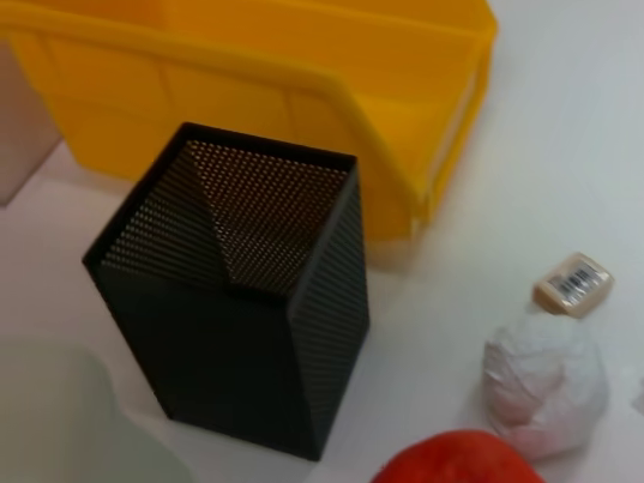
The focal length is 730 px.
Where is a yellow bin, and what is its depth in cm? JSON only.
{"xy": [344, 42], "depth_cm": 42.3}
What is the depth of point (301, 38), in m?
0.431
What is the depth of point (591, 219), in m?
0.386
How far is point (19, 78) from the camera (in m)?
0.398
